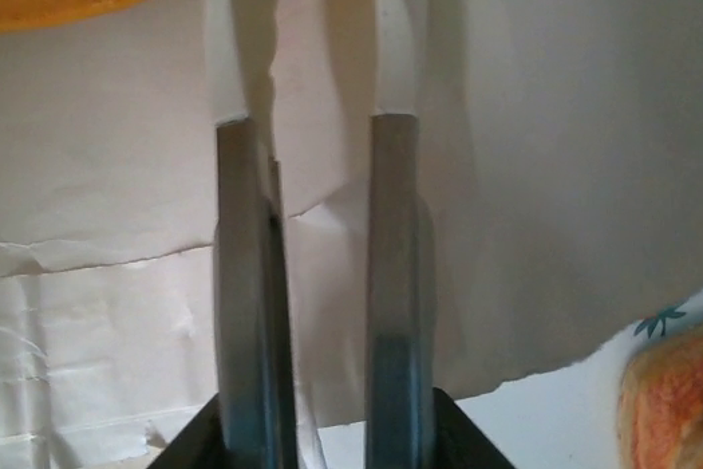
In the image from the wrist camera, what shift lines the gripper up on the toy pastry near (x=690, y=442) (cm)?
Right by 14.8 cm; down by 9.9 cm.
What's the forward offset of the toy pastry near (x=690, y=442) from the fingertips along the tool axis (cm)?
8.1 cm.
